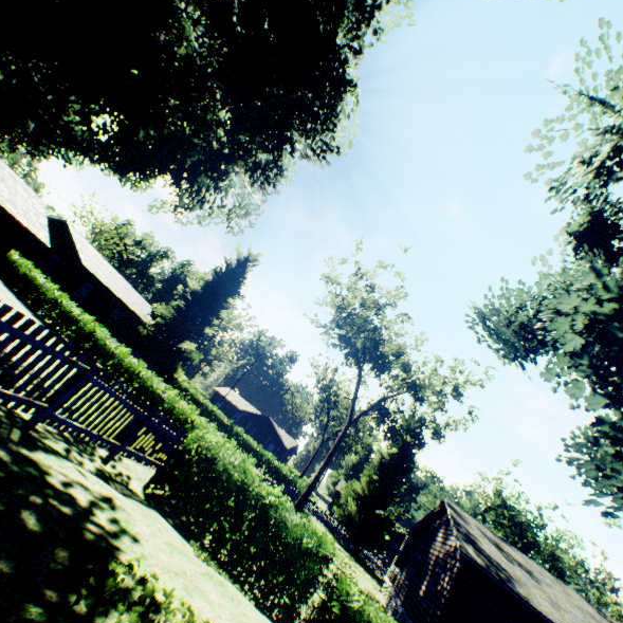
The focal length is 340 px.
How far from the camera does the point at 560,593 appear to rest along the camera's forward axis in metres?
15.2

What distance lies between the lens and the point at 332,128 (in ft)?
51.1

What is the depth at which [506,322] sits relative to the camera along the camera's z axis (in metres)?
14.9

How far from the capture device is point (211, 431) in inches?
679

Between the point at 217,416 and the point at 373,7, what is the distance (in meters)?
41.5

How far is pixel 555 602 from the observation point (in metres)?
13.8

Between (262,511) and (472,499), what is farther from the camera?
(472,499)

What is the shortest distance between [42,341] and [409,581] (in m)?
22.4

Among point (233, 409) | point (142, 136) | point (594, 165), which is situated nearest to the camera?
point (594, 165)

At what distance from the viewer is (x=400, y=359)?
31367 millimetres

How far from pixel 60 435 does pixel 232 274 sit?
35901 mm

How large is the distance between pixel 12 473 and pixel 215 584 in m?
3.30

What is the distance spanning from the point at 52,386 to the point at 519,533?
65603 mm

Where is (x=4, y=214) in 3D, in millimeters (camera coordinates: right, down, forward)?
(-17886, -5678, 19148)

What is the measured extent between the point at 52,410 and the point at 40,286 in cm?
2308

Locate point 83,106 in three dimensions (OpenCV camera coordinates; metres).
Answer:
(-10.58, -9.49, 15.22)

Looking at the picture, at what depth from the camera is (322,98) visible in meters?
17.0

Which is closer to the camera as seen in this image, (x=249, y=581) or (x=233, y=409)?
(x=249, y=581)

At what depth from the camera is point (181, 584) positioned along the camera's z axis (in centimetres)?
393

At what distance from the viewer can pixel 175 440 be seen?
9475 mm

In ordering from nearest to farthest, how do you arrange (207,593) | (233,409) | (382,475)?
1. (207,593)
2. (382,475)
3. (233,409)

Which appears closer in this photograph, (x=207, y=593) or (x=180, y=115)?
(x=207, y=593)

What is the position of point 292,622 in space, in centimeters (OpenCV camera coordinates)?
(-46, 732, 807)
